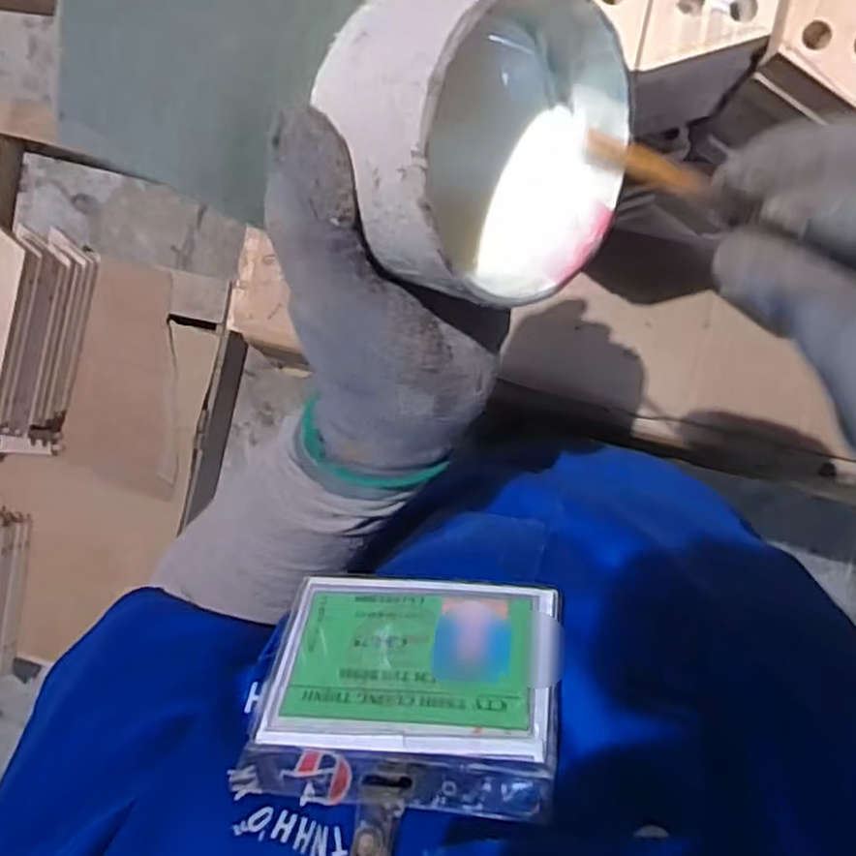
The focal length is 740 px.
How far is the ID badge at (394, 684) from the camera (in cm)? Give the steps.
Opposite edges: (255, 705), (558, 703)
Real span: about 10.3 cm
Span in pixels = sqrt((558 - 255)^2 + (705 - 703)^2) = 303 px
Depth = focal length * real span / span in pixels = 740 * 10.3 / 303 = 25.2 cm
